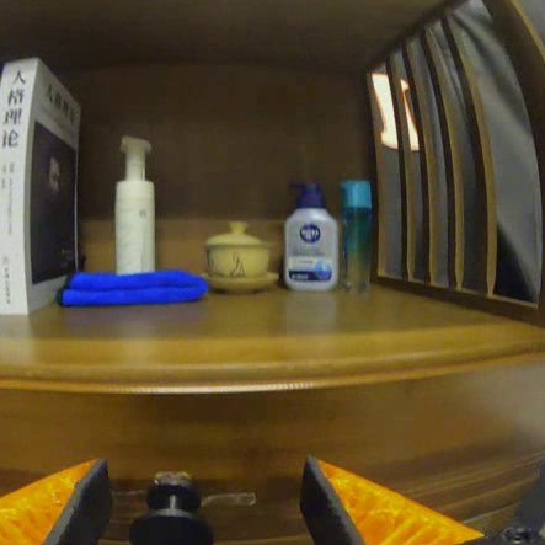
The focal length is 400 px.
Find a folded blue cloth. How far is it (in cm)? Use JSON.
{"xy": [134, 282], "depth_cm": 35.7}
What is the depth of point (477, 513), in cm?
19.4
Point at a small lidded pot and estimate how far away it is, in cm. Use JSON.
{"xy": [238, 255], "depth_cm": 40.5}
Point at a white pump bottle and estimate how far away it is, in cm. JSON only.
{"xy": [134, 212], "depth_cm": 40.5}
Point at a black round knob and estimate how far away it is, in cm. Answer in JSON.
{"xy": [171, 528], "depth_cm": 13.8}
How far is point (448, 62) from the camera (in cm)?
29.0
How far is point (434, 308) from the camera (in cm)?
31.1
